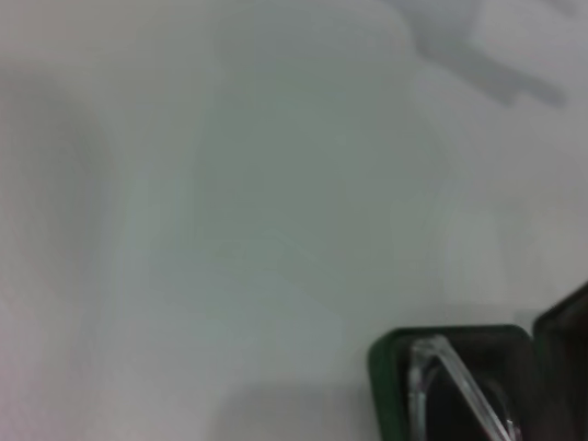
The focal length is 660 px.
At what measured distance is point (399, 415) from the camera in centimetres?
22.8

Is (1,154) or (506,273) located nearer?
(1,154)

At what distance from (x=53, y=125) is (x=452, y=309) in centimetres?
16.9

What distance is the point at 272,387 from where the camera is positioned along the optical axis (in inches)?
8.98

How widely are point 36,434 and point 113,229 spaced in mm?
71

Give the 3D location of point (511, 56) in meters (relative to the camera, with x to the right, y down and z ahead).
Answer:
(0.114, -0.086, 0.353)

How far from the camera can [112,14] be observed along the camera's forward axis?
0.886ft

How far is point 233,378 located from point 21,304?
0.07 meters

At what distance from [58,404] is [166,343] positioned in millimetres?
38

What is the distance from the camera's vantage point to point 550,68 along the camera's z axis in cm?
36.1

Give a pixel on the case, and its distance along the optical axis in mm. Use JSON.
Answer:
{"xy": [390, 376], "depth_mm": 233}

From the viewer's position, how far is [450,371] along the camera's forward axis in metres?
0.23

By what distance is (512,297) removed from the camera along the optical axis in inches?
11.20

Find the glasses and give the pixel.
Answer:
(484, 414)

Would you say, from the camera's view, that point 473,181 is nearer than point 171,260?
No

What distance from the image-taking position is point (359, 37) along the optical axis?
0.32m

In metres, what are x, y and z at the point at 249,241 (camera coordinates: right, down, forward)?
(-0.017, 0.008, 0.249)

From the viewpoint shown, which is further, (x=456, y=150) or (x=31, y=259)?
(x=456, y=150)

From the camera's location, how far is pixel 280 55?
29.5 cm
